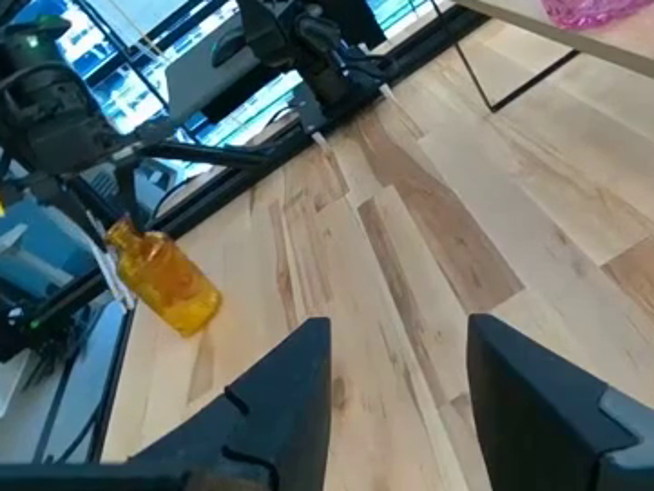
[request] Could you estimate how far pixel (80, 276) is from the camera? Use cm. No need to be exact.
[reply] about 92 centimeters
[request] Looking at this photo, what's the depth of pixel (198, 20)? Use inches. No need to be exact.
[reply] about 134 inches
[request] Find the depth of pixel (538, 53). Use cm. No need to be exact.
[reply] about 60 centimeters
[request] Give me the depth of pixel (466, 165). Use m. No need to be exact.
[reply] about 0.54 meters
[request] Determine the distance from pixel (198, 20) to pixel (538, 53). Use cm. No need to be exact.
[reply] about 317 centimeters
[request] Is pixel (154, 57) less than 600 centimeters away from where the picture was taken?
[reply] yes
